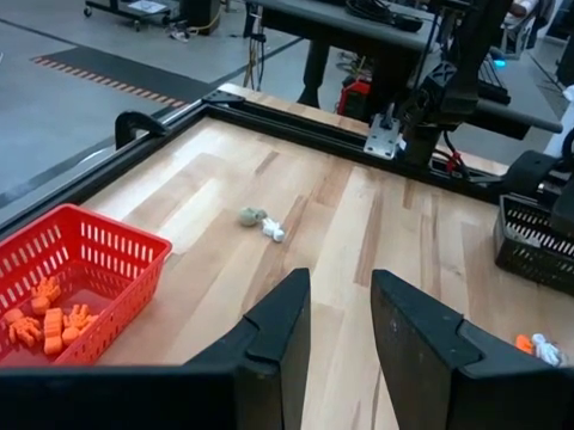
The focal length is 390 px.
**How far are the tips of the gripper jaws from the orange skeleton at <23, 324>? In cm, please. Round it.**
approx 30 centimetres

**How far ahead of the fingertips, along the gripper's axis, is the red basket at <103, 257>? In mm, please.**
Estimated 224 millimetres.

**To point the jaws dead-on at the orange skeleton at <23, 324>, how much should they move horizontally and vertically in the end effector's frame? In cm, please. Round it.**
It's 23 centimetres to the left and 12 centimetres down.

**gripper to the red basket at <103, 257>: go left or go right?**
The answer is left.

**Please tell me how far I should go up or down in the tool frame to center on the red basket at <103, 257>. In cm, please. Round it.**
The up/down offset of the red basket at <103, 257> from the tool axis, in the tool frame, is 10 centimetres down.

